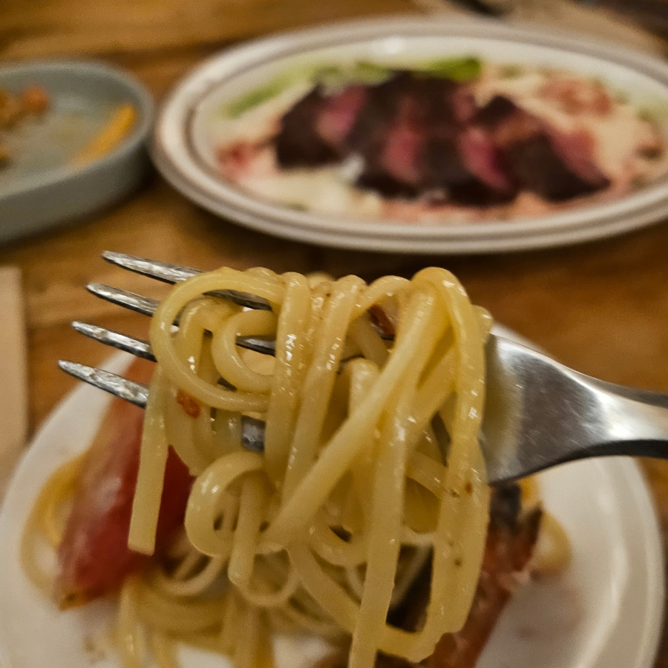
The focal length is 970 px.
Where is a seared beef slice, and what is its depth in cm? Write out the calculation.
Position in the image: (421, 142)
Edge pixels: (369, 96), (489, 202)
Apparent size = √((489 - 369)² + (202 - 96)²) = 160 px
True size ≈ 6.2 cm
Distance from the camera = focal length × true size / apparent size = 970 × 6.2 / 160 = 37.6 cm
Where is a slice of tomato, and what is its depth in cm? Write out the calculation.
Position in the image: (113, 507)
Edge pixels: (84, 603), (153, 367)
Apparent size = √((153 - 84)² + (603 - 367)²) = 246 px
True size ≈ 5.8 cm
Distance from the camera = focal length × true size / apparent size = 970 × 5.8 / 246 = 22.9 cm
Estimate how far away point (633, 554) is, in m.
0.221
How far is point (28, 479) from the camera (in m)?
0.241
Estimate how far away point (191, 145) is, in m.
0.373
